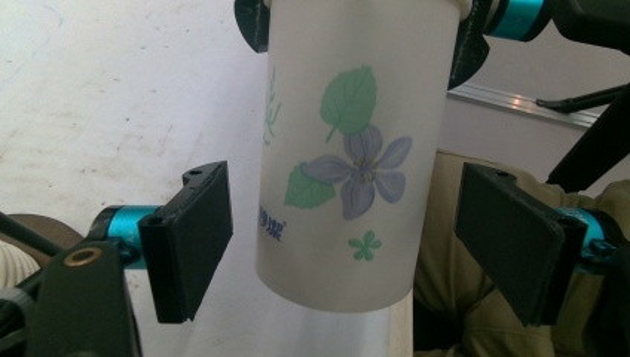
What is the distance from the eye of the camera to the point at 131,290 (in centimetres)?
17.5

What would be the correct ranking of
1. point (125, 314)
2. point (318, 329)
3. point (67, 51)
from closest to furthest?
point (125, 314) → point (318, 329) → point (67, 51)

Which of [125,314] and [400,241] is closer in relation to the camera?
[125,314]

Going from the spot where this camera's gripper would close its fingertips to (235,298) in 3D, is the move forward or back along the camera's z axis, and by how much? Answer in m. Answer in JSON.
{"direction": "forward", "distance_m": 0.064}

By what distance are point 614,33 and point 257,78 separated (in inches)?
11.88

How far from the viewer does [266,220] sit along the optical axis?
0.105 metres

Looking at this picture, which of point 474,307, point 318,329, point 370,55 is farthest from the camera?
point 474,307

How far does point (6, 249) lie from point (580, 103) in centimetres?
131.7

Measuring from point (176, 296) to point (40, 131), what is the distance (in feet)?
0.745

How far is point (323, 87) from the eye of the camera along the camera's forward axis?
0.287ft

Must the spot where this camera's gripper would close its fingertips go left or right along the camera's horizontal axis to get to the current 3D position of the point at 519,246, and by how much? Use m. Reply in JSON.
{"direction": "right", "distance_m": 0.040}

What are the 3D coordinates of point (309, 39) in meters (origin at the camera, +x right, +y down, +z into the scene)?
(-0.001, -0.037, 0.086)

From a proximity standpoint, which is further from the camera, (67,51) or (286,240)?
(67,51)

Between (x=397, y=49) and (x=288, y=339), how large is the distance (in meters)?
0.150

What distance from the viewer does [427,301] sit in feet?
1.112

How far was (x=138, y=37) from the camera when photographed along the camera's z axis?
0.933ft

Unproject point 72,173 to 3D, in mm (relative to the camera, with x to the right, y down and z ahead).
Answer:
(-159, -3, 209)

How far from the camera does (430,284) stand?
328 mm

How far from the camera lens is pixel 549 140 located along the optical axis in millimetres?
969

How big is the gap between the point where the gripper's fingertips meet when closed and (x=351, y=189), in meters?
0.021

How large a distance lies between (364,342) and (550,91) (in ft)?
4.135

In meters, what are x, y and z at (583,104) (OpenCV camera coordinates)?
(0.835, -0.229, 0.996)

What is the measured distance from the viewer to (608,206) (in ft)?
0.974

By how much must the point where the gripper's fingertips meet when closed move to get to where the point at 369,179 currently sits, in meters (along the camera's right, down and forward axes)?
(0.006, -0.007, -0.021)

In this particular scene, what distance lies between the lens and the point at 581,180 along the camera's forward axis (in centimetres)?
45.3

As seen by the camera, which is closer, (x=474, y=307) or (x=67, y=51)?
(x=67, y=51)

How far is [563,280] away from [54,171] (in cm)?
26.5
